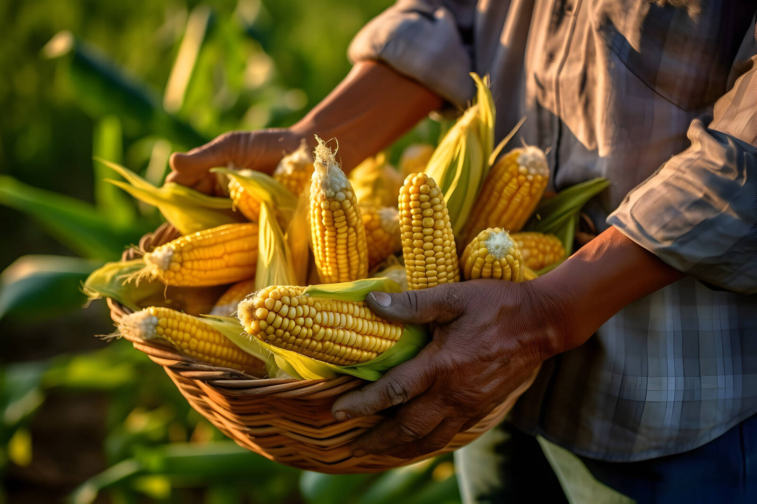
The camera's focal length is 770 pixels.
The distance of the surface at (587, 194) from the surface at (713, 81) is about 17 cm.
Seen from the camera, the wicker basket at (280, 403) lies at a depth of 69 cm.
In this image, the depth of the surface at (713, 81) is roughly 77 cm.
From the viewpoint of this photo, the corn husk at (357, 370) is 69 cm away.
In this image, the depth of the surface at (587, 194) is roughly 84 cm.
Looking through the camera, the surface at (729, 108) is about 72 cm away.
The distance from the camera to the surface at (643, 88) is 80 cm.
